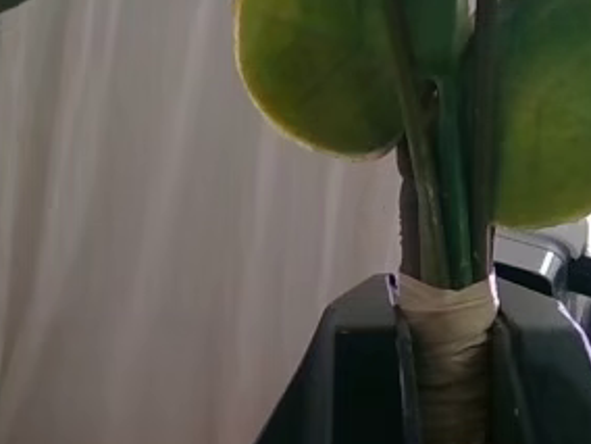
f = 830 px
Give a pixel on the tied stems, and its distance along the optical axis in centimetres. If it isn't there, say "None".
column 458, row 376, 8 cm
which one is more distant point column 492, row 90 or point column 577, row 278
Answer in a sentence.
Of point column 492, row 90 and point column 577, row 278, the more remote from the camera is point column 577, row 278.
Checking: how far is point column 313, row 130 from my camera right now? No need to be exact. Answer in a sentence.
From the viewpoint of this photo, point column 313, row 130 is 9 cm away.
